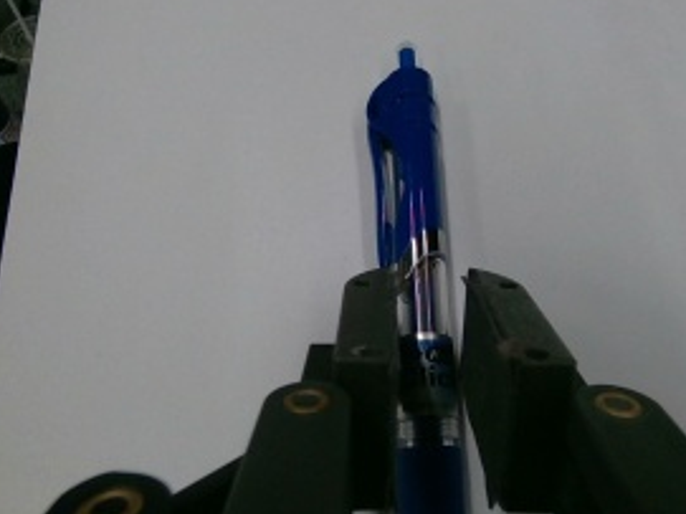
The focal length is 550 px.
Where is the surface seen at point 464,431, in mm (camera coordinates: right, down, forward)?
(20, 28, 87)

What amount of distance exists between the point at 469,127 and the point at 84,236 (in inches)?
3.78

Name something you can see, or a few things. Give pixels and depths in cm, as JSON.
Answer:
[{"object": "blue pen", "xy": [416, 262], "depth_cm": 9.2}]

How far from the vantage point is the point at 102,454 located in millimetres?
112

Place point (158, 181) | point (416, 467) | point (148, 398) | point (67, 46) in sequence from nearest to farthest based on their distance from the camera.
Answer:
point (416, 467)
point (148, 398)
point (158, 181)
point (67, 46)

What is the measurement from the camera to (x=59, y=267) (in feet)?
0.429

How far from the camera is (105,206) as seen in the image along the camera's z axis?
0.136 m

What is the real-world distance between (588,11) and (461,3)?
3.4 cm

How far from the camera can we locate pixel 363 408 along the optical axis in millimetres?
71

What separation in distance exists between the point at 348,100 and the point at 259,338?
65 mm

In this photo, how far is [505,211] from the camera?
4.90 inches

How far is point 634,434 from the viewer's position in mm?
58

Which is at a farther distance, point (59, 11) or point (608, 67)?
point (59, 11)

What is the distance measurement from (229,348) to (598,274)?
0.266ft

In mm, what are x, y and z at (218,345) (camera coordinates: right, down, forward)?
(-26, 19, 119)

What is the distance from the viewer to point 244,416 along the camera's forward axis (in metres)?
0.112

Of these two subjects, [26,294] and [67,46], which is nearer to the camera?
[26,294]

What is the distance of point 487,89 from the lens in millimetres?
139
